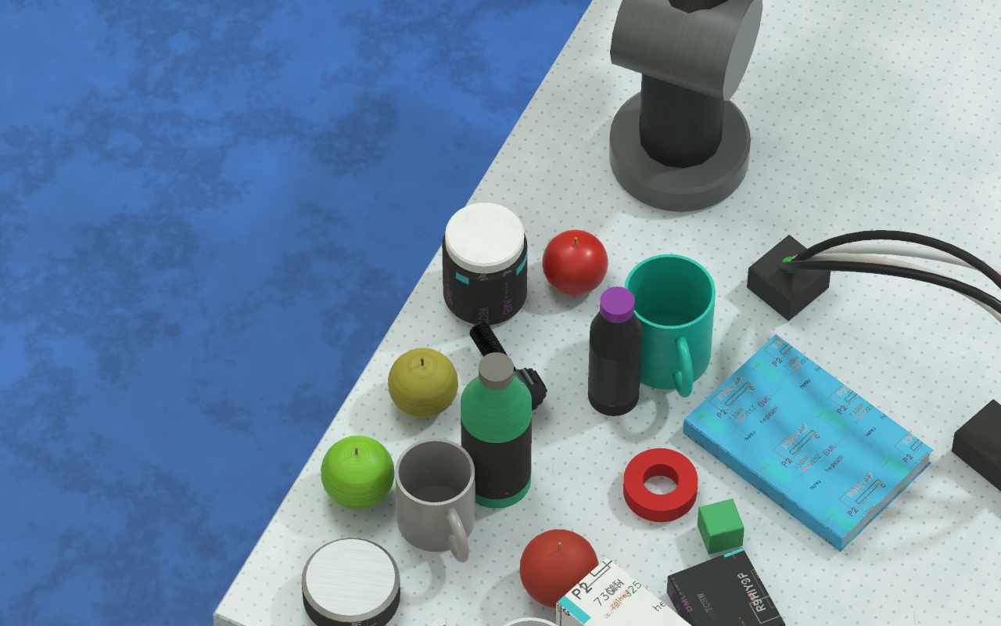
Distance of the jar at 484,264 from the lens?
3.56 metres
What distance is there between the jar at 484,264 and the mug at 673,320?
0.20 metres
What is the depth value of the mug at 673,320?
3.64 metres
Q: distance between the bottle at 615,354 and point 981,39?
0.57 metres
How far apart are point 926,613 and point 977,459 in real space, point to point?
0.16 metres
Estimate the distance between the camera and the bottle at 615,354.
3.50 metres
